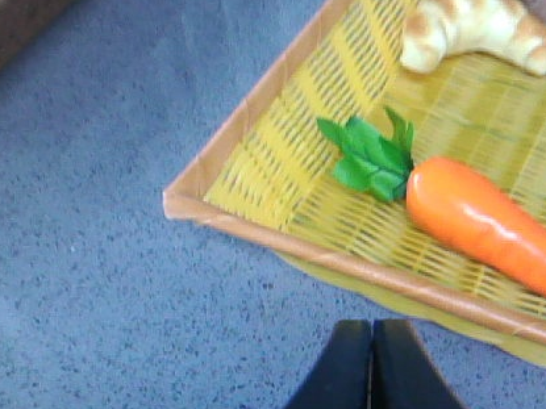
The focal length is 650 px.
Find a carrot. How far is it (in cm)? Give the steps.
Pixel: (455, 204)
Opposite edges: (467, 255), (504, 193)
Apparent size = sqrt((504 - 467)**2 + (255 - 193)**2) = 72 px
True size ~ 3.8 cm
Distance from the camera = focal length * true size / apparent size = 650 * 3.8 / 72 = 34.3 cm
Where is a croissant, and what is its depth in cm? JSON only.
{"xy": [470, 17], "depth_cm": 42.7}
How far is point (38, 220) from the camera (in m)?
0.384
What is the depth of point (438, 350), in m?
0.328
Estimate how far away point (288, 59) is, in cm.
35.1
